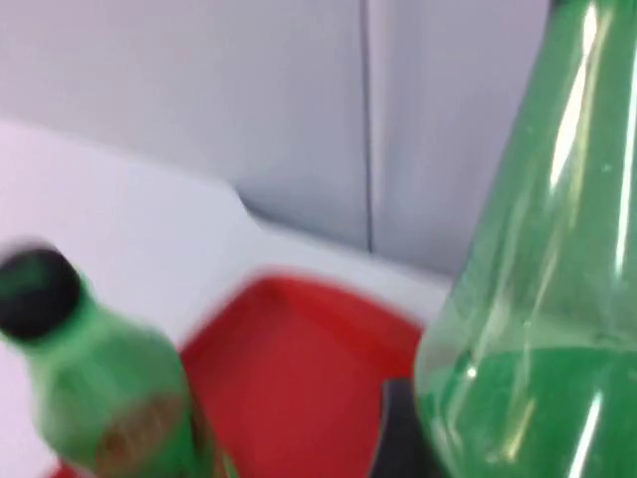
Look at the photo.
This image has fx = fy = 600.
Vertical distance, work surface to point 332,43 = 190 millimetres.
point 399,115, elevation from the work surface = 146 millimetres.
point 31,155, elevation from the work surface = 0 millimetres.
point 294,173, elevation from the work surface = 55 millimetres.
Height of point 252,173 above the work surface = 36 millimetres.
